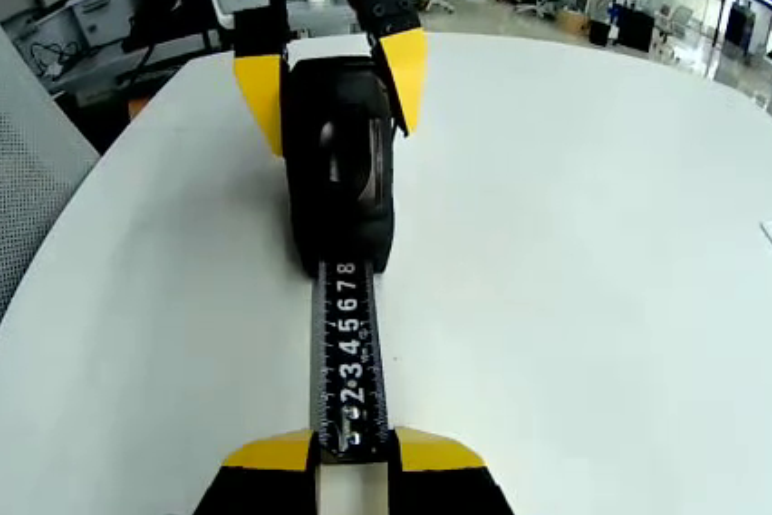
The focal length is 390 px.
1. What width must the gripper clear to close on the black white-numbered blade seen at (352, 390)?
0.022 m
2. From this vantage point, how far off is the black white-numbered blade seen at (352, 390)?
0.122 m
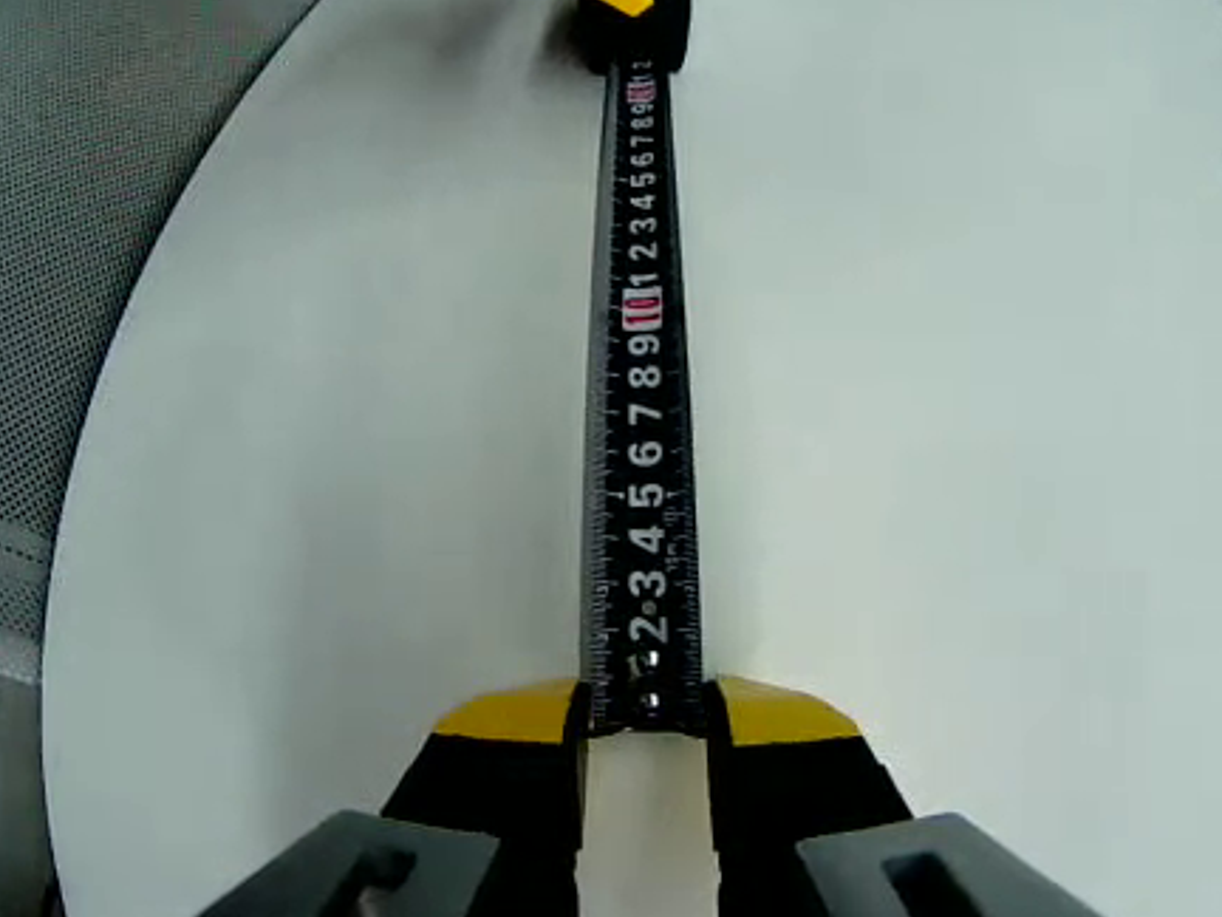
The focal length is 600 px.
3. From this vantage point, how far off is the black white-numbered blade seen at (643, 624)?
0.115 m
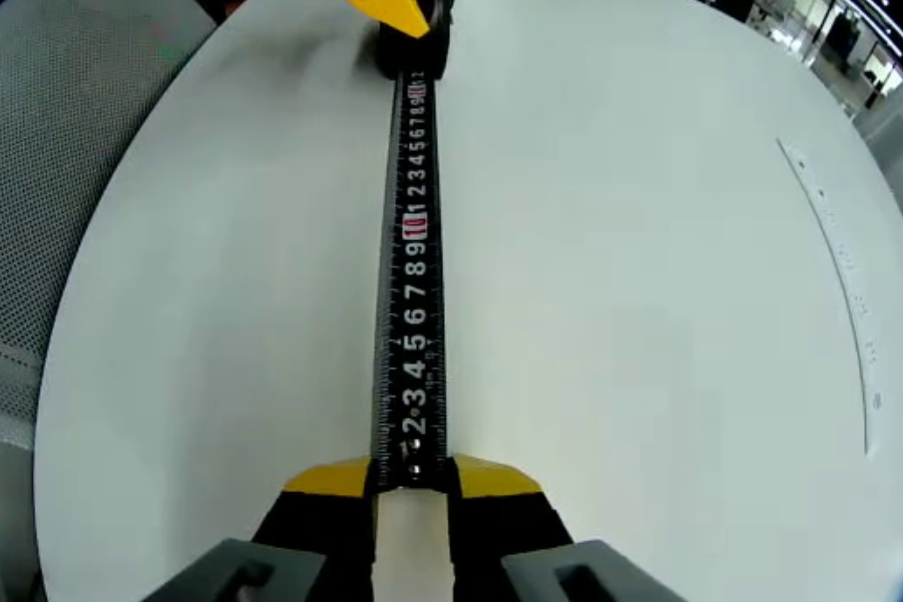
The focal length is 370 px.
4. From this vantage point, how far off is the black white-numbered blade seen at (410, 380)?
0.121 m
